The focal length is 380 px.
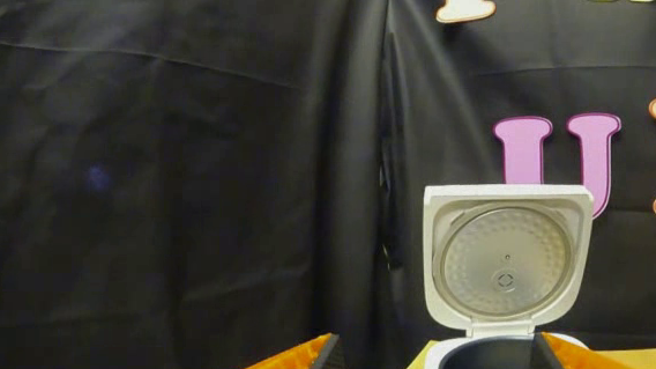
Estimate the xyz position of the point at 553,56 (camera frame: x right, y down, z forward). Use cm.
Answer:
(53.0, -36.4, 72.5)

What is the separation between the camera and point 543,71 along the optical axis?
2.452 ft

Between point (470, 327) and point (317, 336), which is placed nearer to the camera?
point (470, 327)

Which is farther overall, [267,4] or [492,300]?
[267,4]

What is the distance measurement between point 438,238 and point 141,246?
42.0cm

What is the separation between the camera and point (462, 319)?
1.665 ft

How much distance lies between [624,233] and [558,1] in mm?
692

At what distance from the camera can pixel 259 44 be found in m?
0.64

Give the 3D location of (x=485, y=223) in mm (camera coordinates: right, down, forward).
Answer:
(209, 62, 460)

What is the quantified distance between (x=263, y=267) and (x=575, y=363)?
602 millimetres

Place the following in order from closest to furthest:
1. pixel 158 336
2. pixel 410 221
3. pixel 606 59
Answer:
pixel 158 336
pixel 606 59
pixel 410 221

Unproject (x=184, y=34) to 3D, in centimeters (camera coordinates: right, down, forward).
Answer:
(-24.3, -25.4, 50.9)

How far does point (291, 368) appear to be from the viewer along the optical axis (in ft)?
0.40

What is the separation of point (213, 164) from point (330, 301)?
454 millimetres

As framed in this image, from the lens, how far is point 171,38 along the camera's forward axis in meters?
0.49

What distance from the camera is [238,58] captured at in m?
0.60

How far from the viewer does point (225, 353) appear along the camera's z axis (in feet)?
1.83

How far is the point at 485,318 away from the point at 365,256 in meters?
0.41

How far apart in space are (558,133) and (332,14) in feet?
2.11

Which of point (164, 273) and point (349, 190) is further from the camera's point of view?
point (349, 190)

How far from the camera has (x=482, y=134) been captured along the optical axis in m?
0.87

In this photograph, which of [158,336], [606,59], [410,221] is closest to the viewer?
[158,336]

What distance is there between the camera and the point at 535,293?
476 mm
